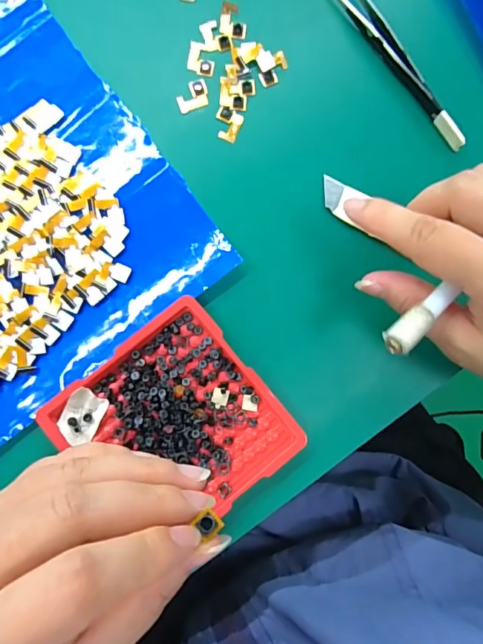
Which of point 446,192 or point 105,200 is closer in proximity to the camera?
point 446,192

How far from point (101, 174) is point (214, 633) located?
265mm

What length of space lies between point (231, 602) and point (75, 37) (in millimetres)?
335

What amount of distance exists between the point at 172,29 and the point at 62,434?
0.228m

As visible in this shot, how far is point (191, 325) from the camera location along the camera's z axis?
0.241 m

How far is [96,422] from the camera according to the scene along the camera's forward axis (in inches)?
9.25

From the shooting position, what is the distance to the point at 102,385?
0.237 metres

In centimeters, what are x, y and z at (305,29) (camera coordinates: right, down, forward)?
(3.7, -16.5, 25.8)

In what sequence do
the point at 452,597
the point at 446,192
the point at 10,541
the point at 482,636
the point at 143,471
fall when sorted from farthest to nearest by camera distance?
the point at 452,597 > the point at 482,636 > the point at 446,192 > the point at 143,471 > the point at 10,541

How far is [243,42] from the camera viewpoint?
0.253 meters

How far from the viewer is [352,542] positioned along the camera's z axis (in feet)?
0.921

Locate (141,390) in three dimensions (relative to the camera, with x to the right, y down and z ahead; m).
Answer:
(-0.052, 0.036, 0.235)

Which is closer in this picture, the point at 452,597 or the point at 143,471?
the point at 143,471

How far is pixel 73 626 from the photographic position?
10.9 centimetres

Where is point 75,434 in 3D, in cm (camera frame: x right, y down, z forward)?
(-8.5, 5.8, 23.3)

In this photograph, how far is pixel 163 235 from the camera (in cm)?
24.8

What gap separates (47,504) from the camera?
131mm

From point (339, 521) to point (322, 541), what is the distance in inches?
1.21

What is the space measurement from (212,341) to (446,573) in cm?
19.7

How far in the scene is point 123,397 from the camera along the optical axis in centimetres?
23.6

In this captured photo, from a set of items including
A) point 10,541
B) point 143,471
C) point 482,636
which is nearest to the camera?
point 10,541

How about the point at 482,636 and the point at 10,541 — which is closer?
the point at 10,541

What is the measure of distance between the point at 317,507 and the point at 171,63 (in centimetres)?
29.9
